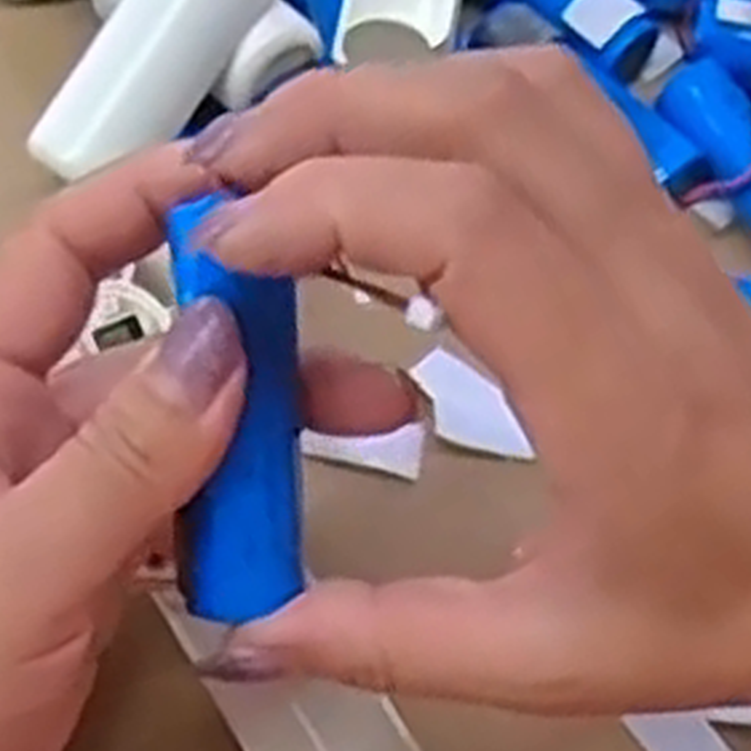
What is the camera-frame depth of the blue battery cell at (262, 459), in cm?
26.4
